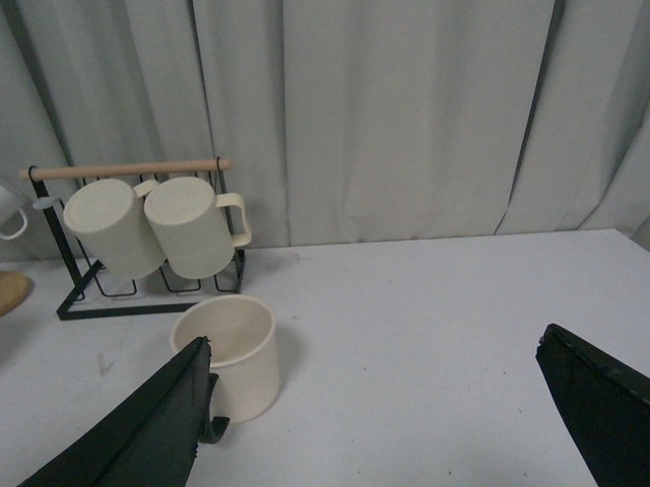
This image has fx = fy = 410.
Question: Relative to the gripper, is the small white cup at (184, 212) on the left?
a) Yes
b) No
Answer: a

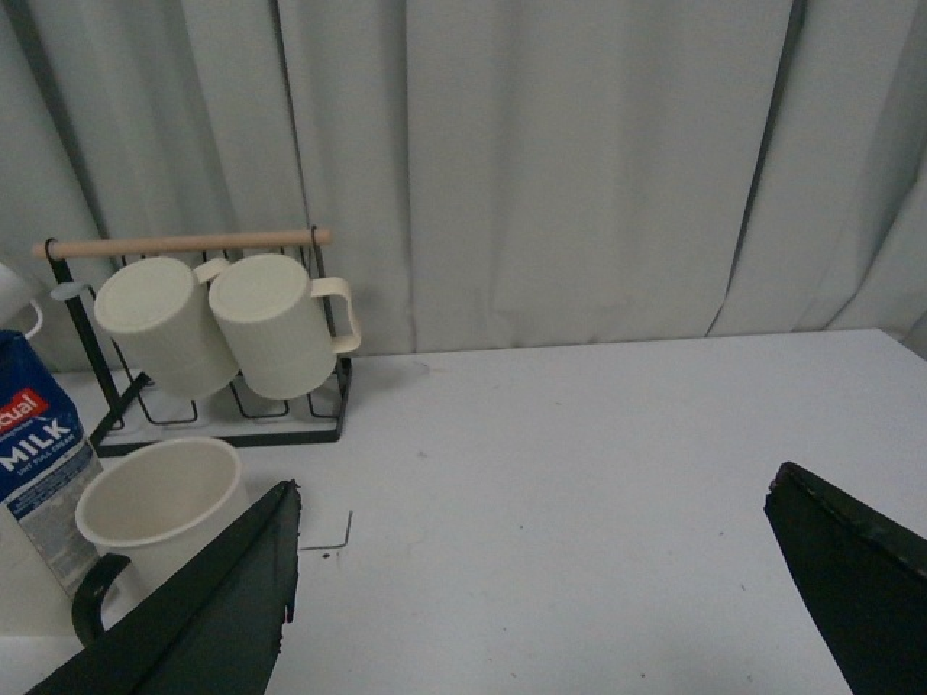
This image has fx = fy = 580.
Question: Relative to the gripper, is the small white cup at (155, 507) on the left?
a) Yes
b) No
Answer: a

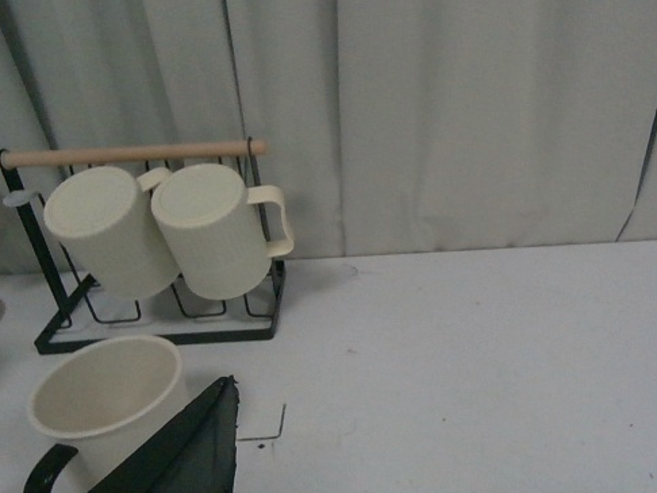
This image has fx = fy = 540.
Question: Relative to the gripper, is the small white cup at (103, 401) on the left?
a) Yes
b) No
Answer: a

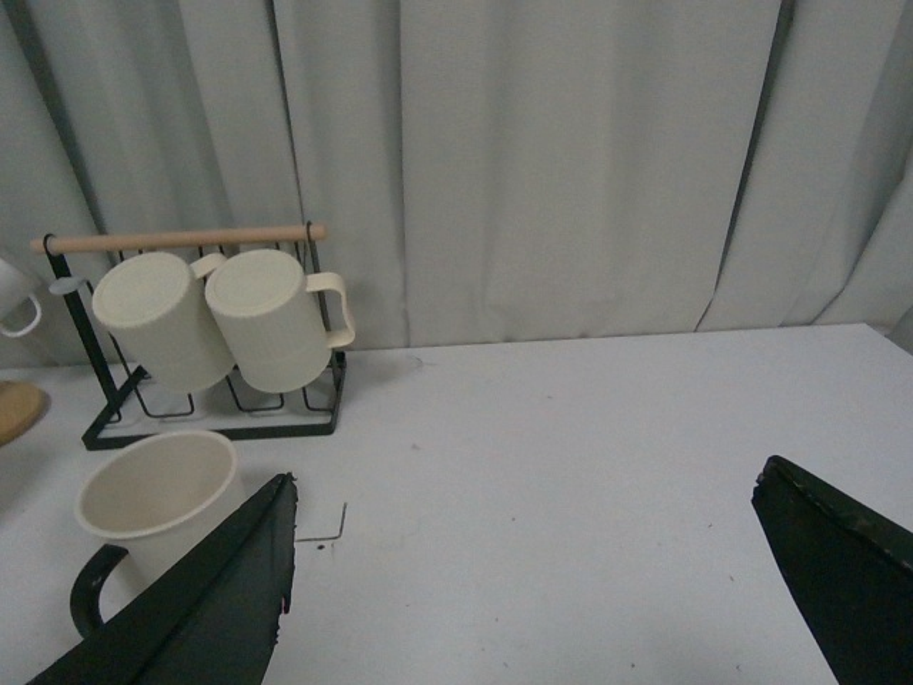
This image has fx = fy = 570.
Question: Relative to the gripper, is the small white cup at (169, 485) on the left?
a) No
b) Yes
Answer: b

